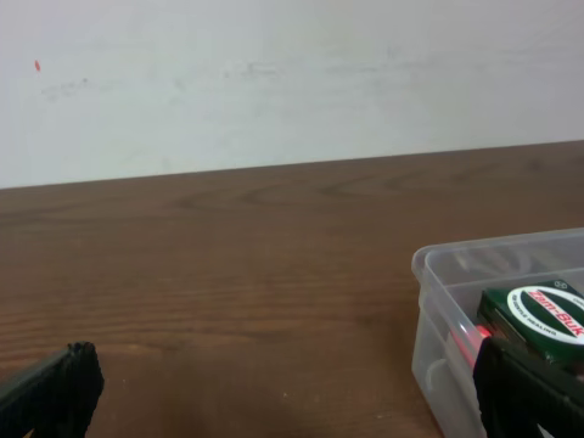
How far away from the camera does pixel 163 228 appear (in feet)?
1.526

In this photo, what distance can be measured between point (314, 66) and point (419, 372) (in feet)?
1.386

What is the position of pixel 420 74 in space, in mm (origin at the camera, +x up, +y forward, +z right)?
(211, 583, 187)

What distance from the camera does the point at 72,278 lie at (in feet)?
1.263

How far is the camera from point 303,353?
30.7 cm

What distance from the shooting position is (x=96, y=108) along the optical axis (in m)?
0.524

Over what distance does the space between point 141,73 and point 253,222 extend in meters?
0.250

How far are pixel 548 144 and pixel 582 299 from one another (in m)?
0.528

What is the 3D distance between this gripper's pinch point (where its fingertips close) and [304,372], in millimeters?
212

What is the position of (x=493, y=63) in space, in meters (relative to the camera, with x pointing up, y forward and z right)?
(0.231, 0.596, 0.299)

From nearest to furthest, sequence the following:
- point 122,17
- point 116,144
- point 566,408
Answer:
point 566,408
point 122,17
point 116,144

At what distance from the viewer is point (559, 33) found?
59.3 centimetres

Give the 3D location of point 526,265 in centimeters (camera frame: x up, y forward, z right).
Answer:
(-3.4, 29.1, 17.0)

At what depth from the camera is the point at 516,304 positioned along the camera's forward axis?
0.258 meters

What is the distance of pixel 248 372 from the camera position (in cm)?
29.1

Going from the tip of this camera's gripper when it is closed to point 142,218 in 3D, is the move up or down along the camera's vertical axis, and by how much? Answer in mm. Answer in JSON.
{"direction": "up", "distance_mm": 35}

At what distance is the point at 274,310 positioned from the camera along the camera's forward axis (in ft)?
1.137

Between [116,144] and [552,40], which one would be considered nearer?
[116,144]

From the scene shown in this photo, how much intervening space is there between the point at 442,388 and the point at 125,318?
25.6 cm

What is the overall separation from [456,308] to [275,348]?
14.9cm

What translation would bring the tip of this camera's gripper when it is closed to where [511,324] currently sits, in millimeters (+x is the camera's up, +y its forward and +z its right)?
(-31, 153, 140)

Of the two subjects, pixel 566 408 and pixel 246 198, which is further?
pixel 246 198

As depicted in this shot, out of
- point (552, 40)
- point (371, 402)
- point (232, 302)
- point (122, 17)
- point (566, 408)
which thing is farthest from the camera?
point (552, 40)

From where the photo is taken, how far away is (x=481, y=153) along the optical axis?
0.659 m

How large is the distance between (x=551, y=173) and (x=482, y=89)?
0.161m

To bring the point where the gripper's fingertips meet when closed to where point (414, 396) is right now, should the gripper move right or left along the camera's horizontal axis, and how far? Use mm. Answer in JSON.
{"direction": "right", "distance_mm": 89}

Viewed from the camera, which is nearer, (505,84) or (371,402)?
(371,402)
